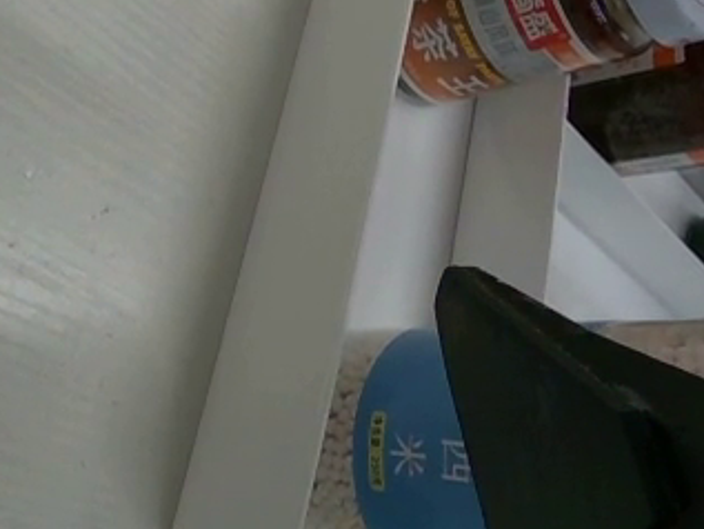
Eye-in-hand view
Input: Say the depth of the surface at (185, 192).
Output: 229 mm.
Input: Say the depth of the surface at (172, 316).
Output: 222 mm.
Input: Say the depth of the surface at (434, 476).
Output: 195 mm.
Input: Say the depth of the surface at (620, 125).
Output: 337 mm.
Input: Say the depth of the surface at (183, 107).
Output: 230 mm.
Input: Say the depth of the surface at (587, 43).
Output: 261 mm.
